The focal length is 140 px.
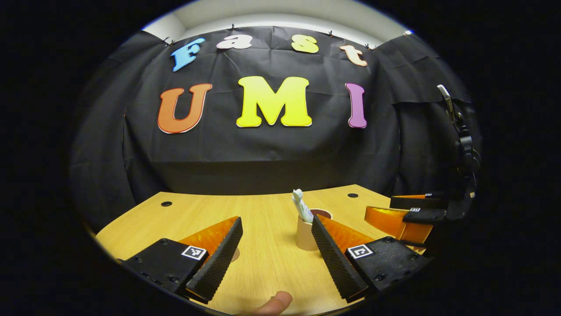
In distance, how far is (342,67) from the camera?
619 mm

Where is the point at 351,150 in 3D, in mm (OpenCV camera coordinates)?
(390, -65, 676)

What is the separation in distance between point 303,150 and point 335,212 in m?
0.348

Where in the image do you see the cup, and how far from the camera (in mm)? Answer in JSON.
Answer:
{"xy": [307, 235], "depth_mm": 244}

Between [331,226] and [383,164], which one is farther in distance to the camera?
[383,164]

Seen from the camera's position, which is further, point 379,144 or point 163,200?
point 379,144

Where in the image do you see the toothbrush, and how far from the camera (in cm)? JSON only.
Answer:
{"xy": [301, 205], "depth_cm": 24.5}

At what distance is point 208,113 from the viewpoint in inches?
21.38

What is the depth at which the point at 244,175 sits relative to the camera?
0.596m

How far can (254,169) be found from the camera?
0.603 m

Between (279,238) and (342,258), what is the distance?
0.896ft

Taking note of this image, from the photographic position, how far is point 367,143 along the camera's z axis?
2.232 ft

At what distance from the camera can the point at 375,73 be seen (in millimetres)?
636

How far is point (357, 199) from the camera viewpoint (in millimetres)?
502

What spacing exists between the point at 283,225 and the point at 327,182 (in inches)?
15.90

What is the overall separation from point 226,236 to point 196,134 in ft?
1.891

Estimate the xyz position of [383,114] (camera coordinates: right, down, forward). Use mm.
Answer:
(676, -343, 672)

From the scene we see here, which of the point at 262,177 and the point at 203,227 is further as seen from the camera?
the point at 262,177

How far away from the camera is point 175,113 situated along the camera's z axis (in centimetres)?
49.3
